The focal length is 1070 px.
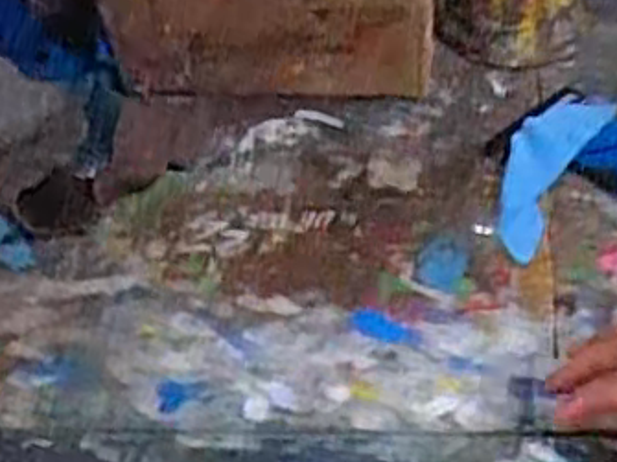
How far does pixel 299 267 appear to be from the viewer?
1.927 feet

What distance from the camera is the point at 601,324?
1.787ft

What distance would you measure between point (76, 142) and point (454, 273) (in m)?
0.247

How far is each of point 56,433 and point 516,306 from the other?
239mm

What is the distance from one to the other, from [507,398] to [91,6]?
0.346m

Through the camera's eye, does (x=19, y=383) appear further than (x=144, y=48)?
No

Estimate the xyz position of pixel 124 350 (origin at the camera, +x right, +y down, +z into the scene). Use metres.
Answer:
(-0.093, 0.061, 0.562)

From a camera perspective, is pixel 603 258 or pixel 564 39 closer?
pixel 603 258

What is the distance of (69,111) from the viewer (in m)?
0.670

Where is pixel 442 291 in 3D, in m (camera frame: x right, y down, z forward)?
(0.073, 0.033, 0.569)

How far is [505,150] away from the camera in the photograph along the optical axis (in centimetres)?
62.4

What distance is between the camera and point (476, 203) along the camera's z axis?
60.1 centimetres

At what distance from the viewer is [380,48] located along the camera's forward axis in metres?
0.646

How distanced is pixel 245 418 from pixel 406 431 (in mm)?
79

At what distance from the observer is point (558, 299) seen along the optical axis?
557 millimetres

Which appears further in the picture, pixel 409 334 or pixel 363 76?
pixel 363 76

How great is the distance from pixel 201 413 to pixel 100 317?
0.085 meters

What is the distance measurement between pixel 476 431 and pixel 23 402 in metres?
0.223

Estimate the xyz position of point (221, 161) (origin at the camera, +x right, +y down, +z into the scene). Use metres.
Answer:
(-0.050, -0.041, 0.645)

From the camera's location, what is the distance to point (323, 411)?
1.726 ft

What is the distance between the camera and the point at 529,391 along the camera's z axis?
1.699ft
